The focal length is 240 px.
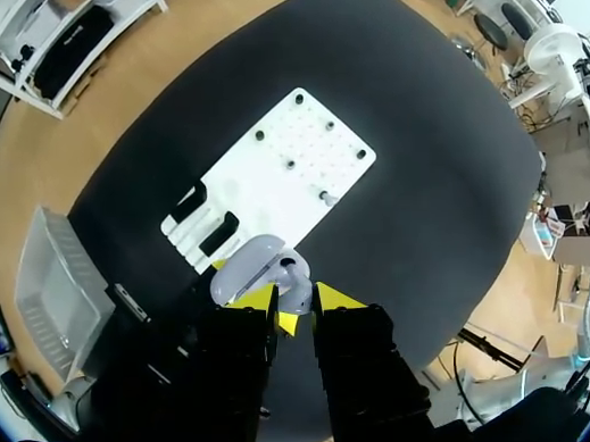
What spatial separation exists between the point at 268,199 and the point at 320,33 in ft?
1.013

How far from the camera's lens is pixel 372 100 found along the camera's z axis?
0.329m

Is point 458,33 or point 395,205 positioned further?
point 458,33

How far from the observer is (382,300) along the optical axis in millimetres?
330

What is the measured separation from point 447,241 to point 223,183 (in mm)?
355

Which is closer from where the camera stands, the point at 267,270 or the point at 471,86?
the point at 267,270

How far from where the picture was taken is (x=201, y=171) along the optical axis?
0.324m

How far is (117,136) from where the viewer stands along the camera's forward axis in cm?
104.0

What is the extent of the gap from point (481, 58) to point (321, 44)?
5.829 feet

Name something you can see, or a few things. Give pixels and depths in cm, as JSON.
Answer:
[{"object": "case", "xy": [254, 268], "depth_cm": 11.6}]

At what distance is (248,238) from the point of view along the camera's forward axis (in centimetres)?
32.0

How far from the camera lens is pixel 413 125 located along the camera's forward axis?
33.0cm

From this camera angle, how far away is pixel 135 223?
32.2 cm

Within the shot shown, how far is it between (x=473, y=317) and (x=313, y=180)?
136.8 cm

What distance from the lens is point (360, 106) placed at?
328 millimetres

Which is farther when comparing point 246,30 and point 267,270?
point 246,30

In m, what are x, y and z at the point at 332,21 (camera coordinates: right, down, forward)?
(0.066, -0.369, 0.328)

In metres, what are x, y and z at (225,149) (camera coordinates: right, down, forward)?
(-0.100, -0.101, 0.325)
